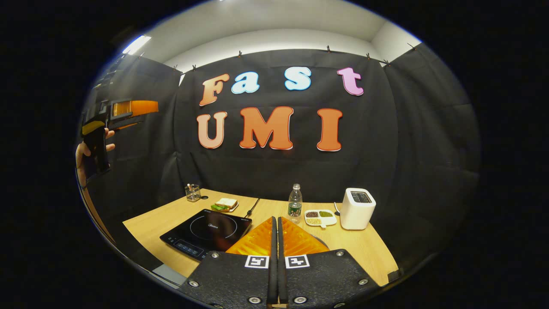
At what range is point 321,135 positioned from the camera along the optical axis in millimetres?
821

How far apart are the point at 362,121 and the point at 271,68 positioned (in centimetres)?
78.6

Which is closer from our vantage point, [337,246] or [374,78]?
[337,246]

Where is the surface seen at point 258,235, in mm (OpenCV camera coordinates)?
(-14, 77, 101)

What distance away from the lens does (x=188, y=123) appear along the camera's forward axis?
0.947m

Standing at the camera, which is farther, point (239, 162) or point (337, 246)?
point (239, 162)

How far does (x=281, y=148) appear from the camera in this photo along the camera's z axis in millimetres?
866

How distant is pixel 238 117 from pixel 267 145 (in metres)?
0.294

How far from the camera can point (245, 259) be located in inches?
2.39

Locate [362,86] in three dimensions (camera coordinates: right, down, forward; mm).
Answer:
(657, -604, 740)

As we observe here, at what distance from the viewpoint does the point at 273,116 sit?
84.8 cm

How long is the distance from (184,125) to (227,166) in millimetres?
560

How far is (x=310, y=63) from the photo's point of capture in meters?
0.788

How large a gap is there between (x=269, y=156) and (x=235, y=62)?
96.0cm

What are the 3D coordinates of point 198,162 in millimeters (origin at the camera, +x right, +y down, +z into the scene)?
(-611, 36, 977)

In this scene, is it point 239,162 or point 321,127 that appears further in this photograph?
point 239,162

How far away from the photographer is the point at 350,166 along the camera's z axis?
799 millimetres

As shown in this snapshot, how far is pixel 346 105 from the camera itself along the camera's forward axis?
0.775 m

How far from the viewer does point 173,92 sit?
78.1 centimetres

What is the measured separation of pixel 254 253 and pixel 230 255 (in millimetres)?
18

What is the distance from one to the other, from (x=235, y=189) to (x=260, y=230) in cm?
89.2
